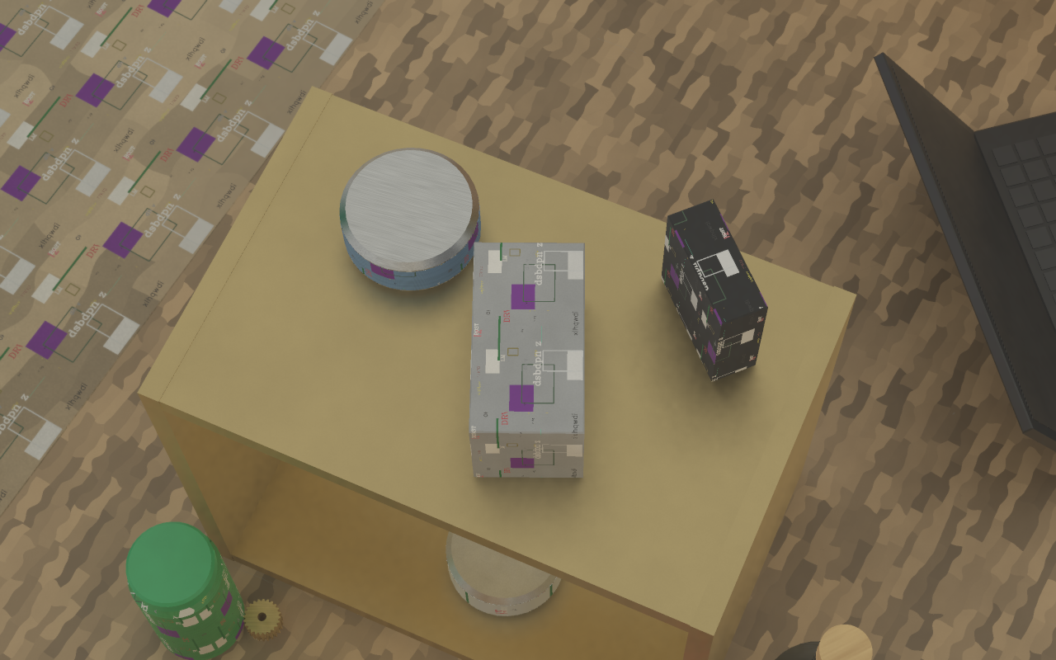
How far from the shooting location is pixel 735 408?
1.19 m

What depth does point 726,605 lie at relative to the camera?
1139 millimetres

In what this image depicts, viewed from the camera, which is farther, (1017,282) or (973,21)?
(973,21)

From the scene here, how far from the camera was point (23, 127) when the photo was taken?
8.639ft

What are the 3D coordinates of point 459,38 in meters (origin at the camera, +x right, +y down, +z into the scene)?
(-0.057, -0.242, 1.660)

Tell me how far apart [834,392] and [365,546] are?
14.69 inches

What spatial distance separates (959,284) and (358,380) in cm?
56.9

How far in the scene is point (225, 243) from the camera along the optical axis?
1.24 metres

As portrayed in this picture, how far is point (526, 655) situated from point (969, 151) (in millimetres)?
520

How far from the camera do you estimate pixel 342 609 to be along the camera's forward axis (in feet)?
4.78

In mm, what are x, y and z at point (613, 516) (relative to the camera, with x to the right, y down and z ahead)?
(50, 108, 1163)

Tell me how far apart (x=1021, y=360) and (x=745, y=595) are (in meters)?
0.25

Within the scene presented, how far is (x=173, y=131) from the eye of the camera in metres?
2.63

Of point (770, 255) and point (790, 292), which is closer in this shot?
point (790, 292)

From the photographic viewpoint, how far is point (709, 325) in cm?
115.1

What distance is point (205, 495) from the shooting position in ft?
4.43

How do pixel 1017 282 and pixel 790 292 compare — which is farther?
pixel 1017 282
